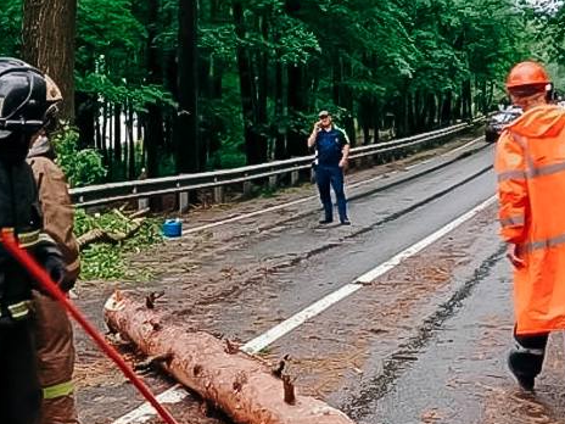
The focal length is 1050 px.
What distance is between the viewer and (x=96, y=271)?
40.1ft

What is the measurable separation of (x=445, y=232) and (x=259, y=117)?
51.0 ft

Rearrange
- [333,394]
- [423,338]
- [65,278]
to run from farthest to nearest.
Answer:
[423,338] > [333,394] > [65,278]

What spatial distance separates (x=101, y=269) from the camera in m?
12.3

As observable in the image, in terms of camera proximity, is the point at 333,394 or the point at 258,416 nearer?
the point at 258,416

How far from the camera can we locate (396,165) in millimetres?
35771

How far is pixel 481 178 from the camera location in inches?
1094

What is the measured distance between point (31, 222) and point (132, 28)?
16061 mm

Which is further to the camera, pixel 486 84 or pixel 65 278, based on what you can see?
pixel 486 84

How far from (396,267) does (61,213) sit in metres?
7.42

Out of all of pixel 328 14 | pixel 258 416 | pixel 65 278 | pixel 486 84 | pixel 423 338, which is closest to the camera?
pixel 65 278

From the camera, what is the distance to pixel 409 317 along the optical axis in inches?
367

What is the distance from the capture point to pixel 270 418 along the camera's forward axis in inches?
221

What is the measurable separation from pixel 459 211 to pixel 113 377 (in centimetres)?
1231

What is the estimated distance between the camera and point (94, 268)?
1235 cm

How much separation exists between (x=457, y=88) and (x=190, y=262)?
1704 inches

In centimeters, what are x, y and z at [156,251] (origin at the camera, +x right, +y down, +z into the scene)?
(-171, 53, 1423)

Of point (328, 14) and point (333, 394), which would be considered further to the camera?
point (328, 14)

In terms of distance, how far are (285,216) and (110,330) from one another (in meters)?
10.5

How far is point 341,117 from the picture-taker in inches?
1412

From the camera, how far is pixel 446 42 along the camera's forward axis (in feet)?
149

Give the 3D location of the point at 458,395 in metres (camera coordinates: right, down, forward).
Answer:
(1.10, 1.15, 6.79)

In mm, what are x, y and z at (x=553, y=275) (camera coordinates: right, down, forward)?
(1575, 369, 6292)
